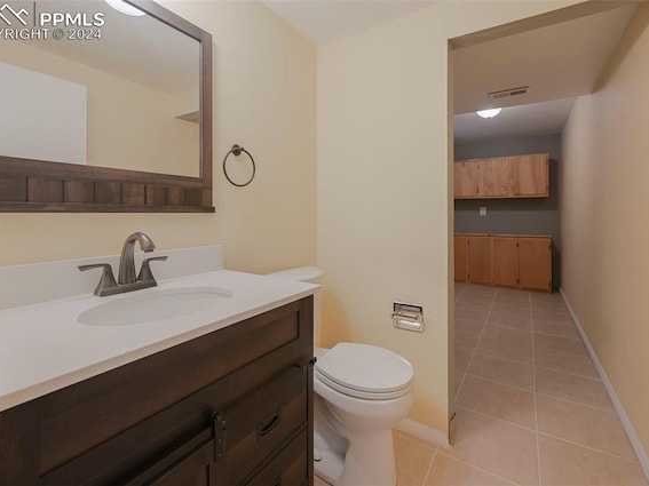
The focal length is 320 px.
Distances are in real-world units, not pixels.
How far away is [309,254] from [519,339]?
224 cm

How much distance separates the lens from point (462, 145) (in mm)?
5384

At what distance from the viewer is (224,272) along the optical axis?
1.34 meters

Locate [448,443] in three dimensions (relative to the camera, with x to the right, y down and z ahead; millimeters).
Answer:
(623, 1008, 1607)

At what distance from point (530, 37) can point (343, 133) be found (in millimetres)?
1149

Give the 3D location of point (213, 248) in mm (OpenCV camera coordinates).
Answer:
(-472, 24, 1368)

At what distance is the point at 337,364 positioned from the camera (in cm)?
139

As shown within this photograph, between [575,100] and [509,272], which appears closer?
[575,100]

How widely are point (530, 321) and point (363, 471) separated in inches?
112

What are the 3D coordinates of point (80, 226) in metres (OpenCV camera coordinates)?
(-0.76, -0.05, 1.01)

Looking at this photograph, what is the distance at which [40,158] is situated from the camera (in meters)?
0.91

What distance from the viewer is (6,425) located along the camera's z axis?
0.46 metres

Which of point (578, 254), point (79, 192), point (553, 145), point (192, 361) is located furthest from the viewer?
point (553, 145)

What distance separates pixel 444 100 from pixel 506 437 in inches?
68.7

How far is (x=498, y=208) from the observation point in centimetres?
513

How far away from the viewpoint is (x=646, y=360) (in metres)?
1.45

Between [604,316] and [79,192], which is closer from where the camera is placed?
[79,192]

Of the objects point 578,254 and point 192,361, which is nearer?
point 192,361

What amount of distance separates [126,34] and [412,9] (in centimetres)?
131

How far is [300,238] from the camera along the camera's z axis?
1.89 m

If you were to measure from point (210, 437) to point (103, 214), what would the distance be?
781mm

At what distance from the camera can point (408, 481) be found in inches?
54.9

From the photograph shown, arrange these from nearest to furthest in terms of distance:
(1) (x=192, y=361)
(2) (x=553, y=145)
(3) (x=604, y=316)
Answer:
1. (1) (x=192, y=361)
2. (3) (x=604, y=316)
3. (2) (x=553, y=145)
